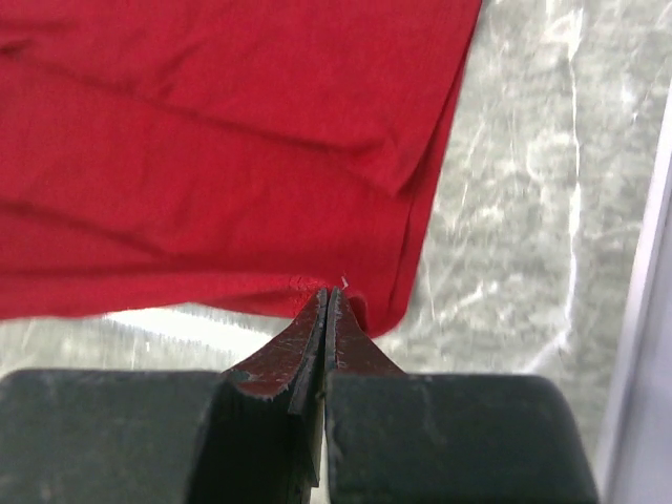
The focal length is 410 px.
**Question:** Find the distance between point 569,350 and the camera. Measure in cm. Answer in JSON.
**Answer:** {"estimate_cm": 25.1}

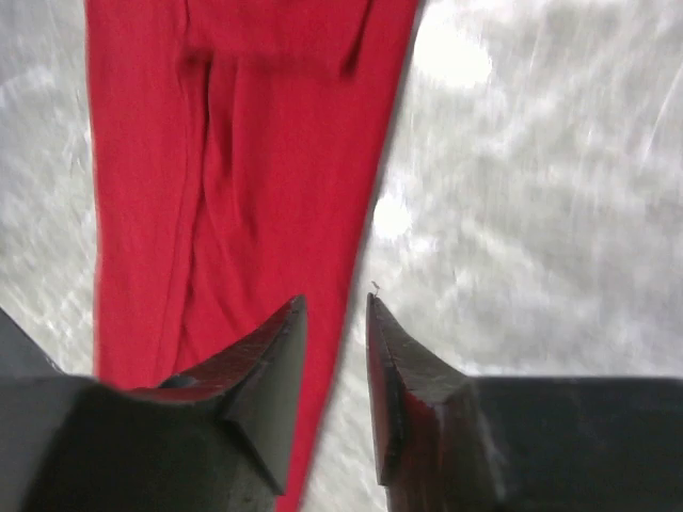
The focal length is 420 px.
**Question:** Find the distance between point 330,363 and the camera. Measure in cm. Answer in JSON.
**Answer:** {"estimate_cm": 26.5}

